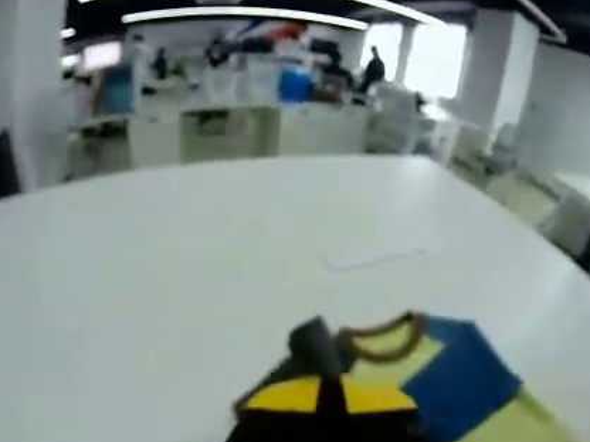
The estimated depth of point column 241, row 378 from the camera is 0.340 m.
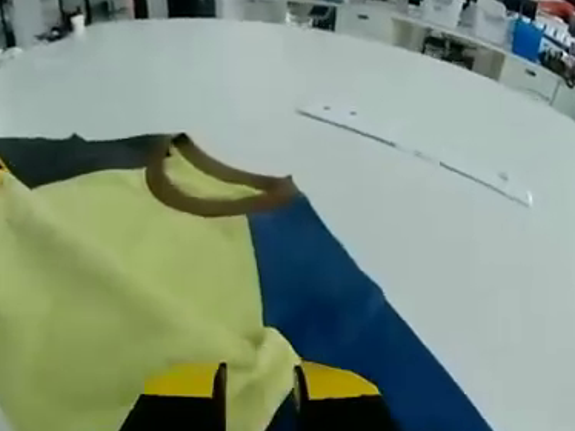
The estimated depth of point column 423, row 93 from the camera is 0.496 m.
